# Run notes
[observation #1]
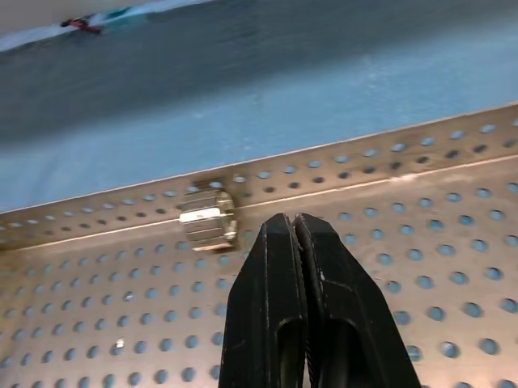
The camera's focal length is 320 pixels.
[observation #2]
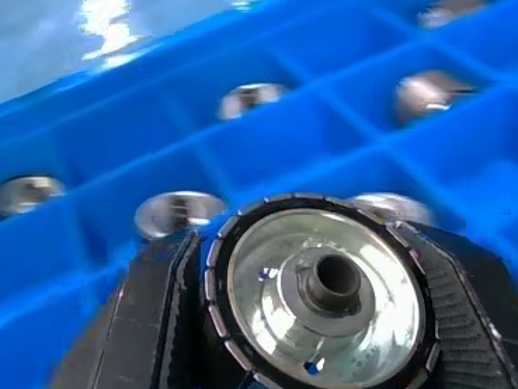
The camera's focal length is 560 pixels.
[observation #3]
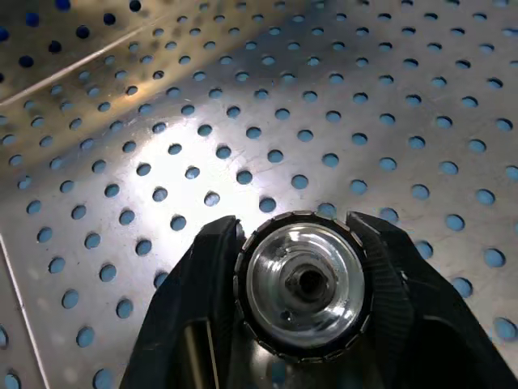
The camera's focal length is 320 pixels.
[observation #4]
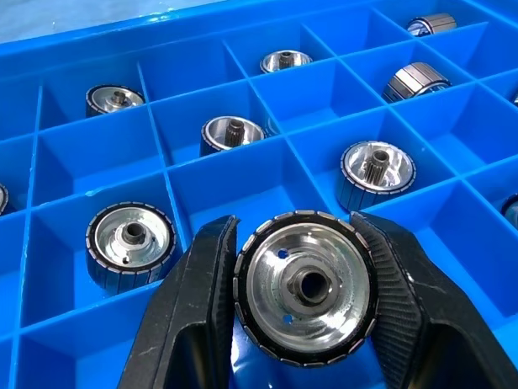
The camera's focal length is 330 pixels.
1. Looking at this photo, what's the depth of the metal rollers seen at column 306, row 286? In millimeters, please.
79
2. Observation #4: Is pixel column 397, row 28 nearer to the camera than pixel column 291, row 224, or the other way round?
pixel column 291, row 224
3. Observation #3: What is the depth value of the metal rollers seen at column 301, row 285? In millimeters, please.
83
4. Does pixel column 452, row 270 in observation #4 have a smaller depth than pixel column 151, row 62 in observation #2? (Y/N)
Y
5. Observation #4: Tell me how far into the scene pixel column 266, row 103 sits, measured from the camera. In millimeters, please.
184
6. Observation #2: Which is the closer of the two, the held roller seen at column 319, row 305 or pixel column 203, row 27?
held roller seen at column 319, row 305
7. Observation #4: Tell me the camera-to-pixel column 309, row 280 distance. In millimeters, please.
80
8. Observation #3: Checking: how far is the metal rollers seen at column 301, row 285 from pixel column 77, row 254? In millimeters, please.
85
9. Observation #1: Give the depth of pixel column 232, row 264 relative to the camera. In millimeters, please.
186
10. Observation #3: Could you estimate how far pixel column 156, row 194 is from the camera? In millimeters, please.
129
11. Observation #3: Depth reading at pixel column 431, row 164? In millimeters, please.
123
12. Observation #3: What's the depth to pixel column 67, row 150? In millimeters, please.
143
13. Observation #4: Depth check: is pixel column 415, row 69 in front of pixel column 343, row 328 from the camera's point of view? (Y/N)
N
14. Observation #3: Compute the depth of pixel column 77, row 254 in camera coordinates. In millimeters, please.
118
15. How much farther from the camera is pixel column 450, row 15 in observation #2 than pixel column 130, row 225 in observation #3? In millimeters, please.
127
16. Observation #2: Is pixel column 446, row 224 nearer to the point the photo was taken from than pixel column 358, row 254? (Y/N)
N
